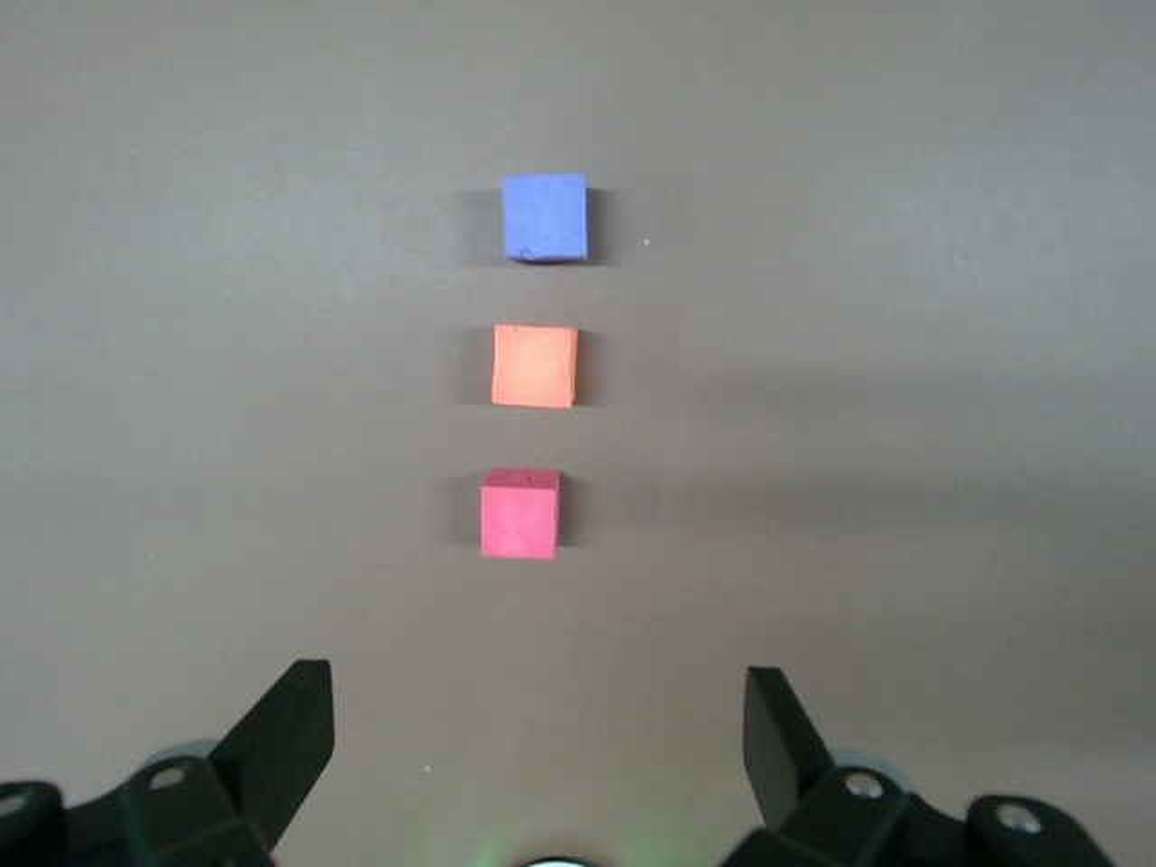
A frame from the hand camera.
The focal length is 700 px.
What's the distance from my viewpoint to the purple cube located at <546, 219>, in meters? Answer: 0.518 m
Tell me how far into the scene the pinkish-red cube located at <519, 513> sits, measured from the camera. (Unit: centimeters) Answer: 56.6 cm
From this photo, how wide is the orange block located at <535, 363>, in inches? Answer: 2.5 in
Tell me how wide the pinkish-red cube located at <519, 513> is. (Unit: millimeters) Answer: 64 mm
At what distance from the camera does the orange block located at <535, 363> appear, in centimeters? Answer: 54.5 cm
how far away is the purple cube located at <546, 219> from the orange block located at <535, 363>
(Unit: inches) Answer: 4.3 in
